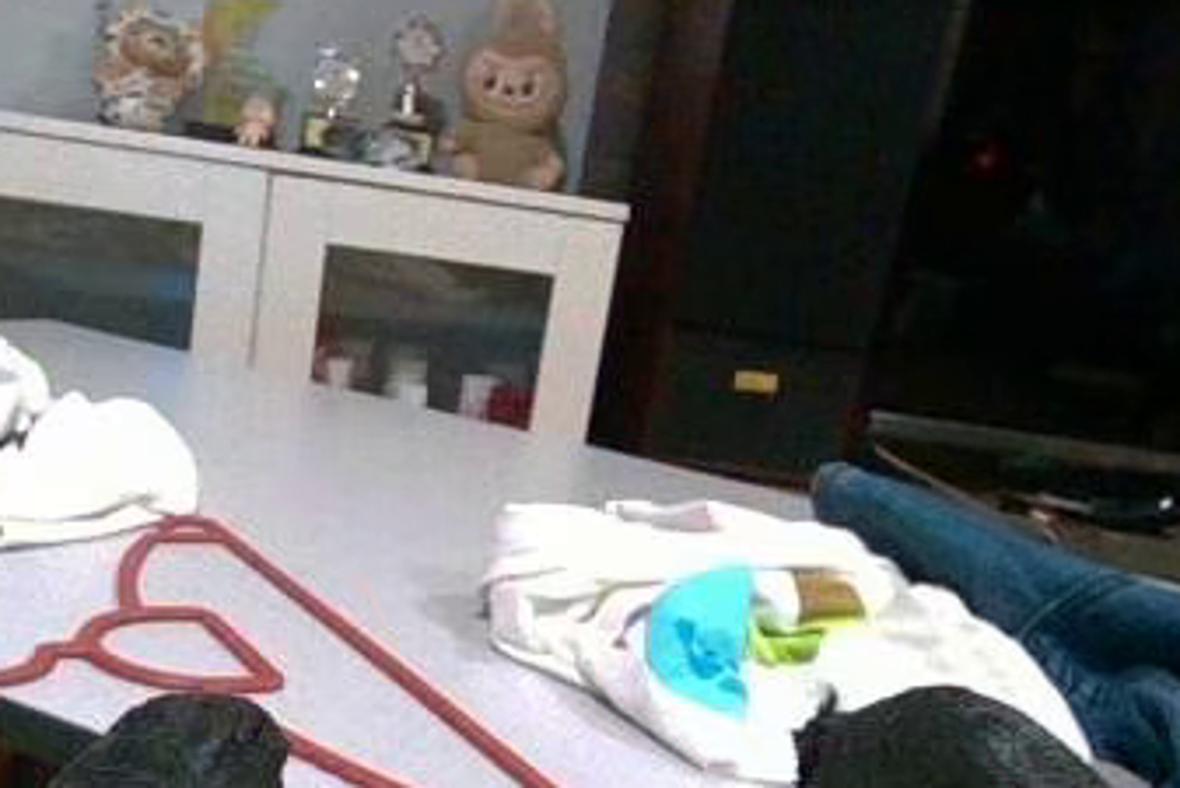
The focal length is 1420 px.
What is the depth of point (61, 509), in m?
0.683
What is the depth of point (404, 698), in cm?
53.1
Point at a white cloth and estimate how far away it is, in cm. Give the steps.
Position in the image: (579, 576)
Endpoints: (486, 587), (1068, 712)
Apparent size = √((1068 - 486)² + (712 - 587)²) = 595 px
Actual size ≈ 23.6 cm
Depth = focal length × actual size / apparent size = 1420 × 23.6 / 595 = 56.3 cm
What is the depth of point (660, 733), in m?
0.523
